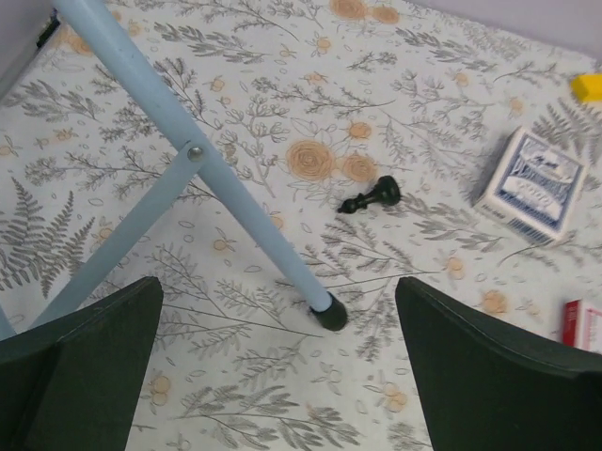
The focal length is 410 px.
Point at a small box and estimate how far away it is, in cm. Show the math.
Pixel: (527, 199)
Edge pixels: (496, 168), (571, 209)
Span in the image = √((571 - 496)² + (209 - 168)²) = 85 px
Real span ≈ 6.5 cm
Distance = focal length × real span / span in the image = 410 × 6.5 / 85 = 31.4 cm
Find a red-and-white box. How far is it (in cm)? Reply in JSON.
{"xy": [594, 328], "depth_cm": 27.6}
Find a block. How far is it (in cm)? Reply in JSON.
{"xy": [596, 86], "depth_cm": 39.5}
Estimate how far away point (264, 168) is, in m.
0.318
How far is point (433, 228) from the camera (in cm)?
31.3
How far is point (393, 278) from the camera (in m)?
0.291
